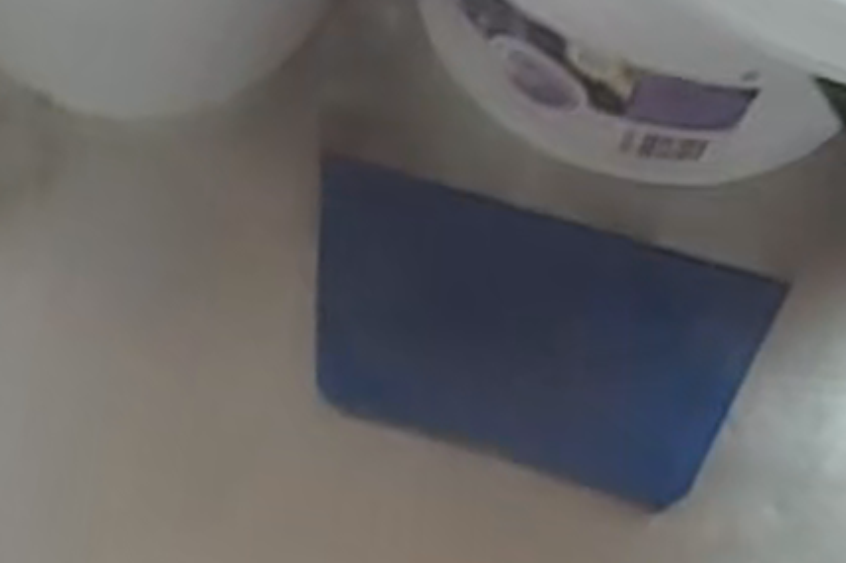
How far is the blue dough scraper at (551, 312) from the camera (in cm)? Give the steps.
Edges: (317, 204), (770, 333)
Real size ≈ 18.1 cm
Size in pixels = sqrt((770 - 317)^2 + (333 - 204)^2) = 471 px
Focal length ≈ 1500 px
Distance from the camera = focal length * real size / size in pixels = 1500 * 18.1 / 471 = 57.6 cm
